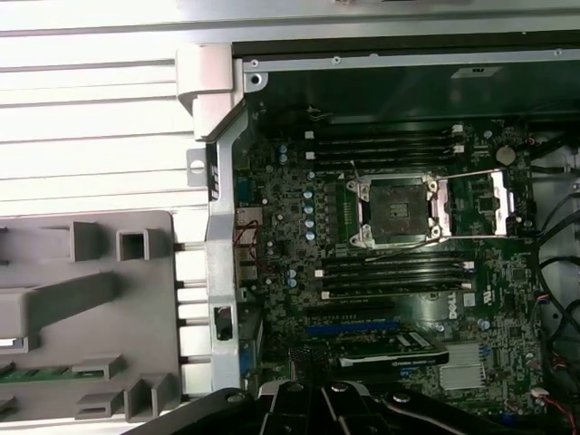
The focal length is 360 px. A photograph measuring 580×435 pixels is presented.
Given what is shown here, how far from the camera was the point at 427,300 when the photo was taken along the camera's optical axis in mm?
364

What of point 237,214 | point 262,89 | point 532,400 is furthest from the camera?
point 532,400

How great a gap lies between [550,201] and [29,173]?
559 millimetres

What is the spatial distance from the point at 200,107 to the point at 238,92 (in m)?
0.025

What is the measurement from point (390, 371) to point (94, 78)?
435 mm

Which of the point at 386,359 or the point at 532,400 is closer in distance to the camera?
the point at 386,359

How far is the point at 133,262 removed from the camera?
374mm

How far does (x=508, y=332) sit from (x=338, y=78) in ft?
1.019

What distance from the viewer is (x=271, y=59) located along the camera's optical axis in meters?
0.216

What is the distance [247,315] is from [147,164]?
197 millimetres

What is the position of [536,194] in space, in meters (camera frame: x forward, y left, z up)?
(0.383, -0.268, 0.029)

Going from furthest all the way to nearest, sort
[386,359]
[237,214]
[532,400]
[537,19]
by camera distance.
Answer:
1. [537,19]
2. [532,400]
3. [237,214]
4. [386,359]

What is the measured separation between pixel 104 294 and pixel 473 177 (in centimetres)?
39.1

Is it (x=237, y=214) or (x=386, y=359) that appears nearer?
(x=386, y=359)

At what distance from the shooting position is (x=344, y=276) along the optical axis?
36.0cm

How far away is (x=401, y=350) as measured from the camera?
29.6cm

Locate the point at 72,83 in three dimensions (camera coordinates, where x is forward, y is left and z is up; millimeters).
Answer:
(384, 232, 148)

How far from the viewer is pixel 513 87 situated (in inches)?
10.95

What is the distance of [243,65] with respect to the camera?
216mm

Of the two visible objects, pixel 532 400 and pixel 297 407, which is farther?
pixel 532 400

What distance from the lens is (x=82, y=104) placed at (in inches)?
15.10

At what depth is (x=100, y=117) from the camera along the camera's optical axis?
0.383m

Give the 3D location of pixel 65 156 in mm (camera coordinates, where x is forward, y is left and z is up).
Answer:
(381, 238, 69)
